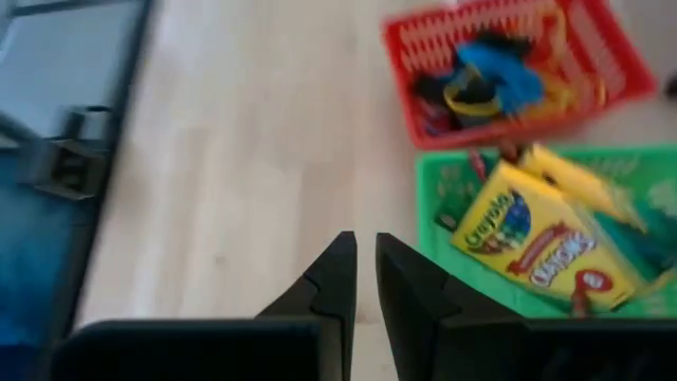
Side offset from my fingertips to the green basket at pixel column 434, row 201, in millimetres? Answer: Just about 57mm to the right.
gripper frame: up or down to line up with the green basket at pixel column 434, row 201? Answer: Move the gripper down.
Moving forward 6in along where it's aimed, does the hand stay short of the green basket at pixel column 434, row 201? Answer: Nope
